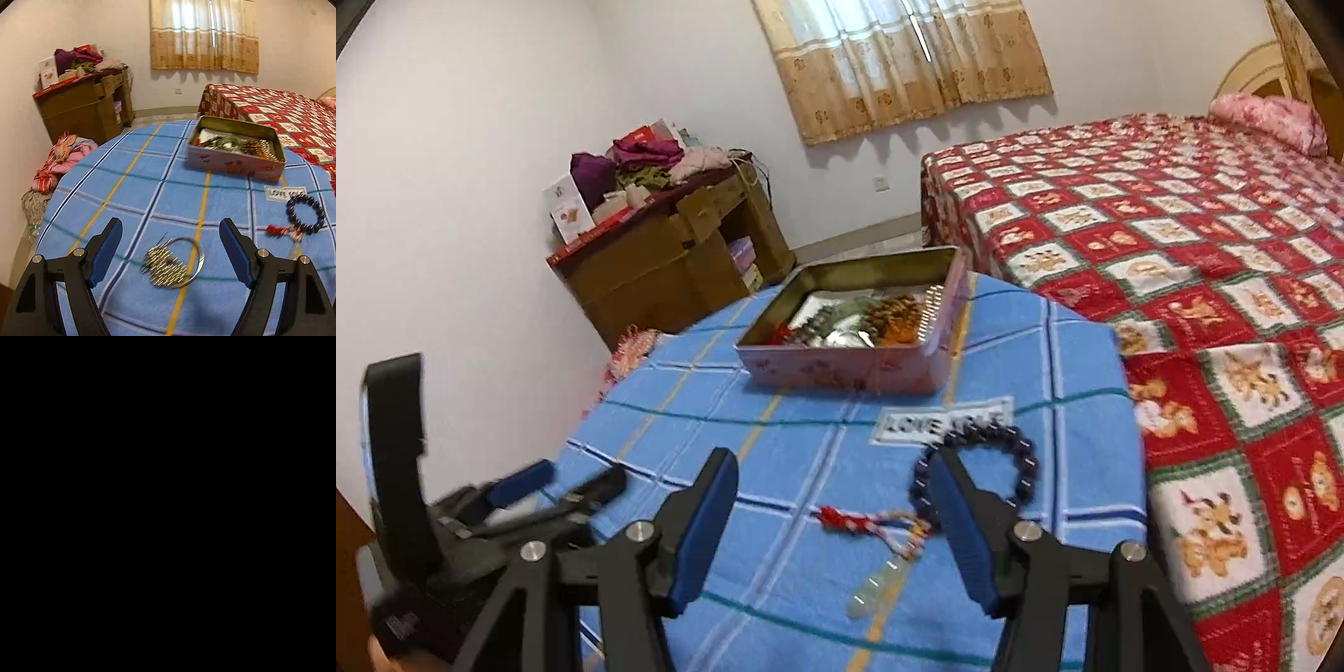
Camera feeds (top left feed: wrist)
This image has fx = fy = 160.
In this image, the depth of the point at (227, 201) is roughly 0.24 m.
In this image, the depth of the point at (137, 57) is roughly 1.71 m.
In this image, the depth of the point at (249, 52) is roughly 1.55 m.
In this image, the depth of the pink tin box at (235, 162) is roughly 0.27 m.
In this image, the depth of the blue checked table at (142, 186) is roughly 0.28 m.
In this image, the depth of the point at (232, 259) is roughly 0.08 m.
